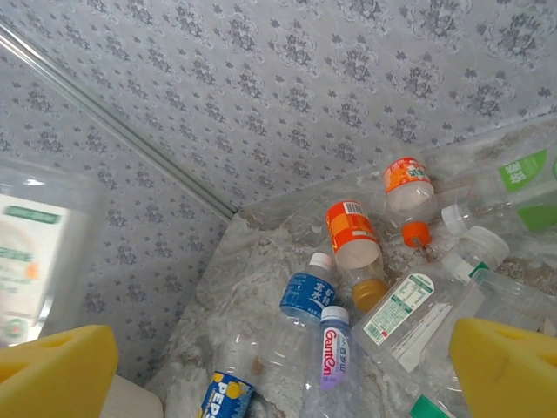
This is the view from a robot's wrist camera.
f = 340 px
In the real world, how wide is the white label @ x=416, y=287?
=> The white label @ x=416, y=287: about 25 mm.
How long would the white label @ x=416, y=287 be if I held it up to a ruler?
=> It's 77 mm long.
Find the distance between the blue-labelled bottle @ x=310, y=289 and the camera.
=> Its depth is about 423 mm.
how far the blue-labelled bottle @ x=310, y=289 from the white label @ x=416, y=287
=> My estimate is 144 mm.
